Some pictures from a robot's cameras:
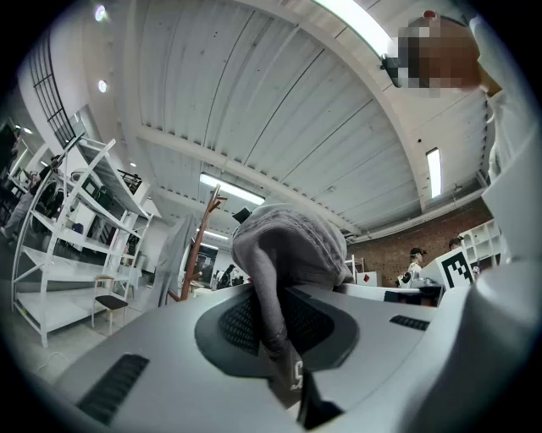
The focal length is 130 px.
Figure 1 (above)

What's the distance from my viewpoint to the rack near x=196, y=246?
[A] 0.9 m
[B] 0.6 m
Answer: B
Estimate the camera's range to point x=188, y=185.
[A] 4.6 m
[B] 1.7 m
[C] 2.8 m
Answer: C
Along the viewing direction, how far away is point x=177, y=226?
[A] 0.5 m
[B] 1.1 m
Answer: A
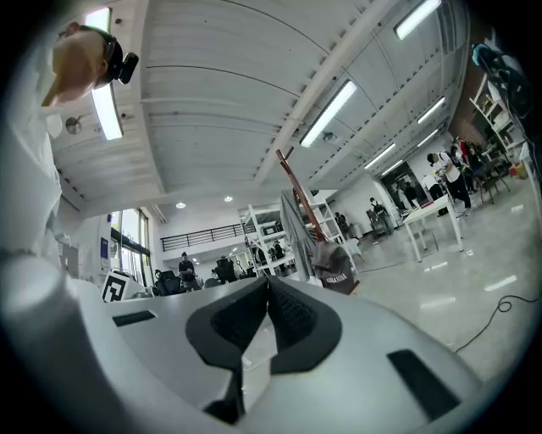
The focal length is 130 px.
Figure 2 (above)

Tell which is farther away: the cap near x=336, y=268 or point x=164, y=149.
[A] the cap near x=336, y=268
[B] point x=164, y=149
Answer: B
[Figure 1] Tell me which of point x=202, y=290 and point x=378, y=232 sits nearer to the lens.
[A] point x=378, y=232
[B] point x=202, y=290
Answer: B
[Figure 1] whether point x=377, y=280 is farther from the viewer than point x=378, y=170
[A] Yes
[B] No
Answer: A
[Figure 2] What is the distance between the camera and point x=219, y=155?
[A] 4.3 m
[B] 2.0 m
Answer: B
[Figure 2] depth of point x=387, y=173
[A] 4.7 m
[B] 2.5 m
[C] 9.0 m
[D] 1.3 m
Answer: A
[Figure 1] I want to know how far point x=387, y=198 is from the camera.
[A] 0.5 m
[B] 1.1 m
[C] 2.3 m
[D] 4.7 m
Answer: C
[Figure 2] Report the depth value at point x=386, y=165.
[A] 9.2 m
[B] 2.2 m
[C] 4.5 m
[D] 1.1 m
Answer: C
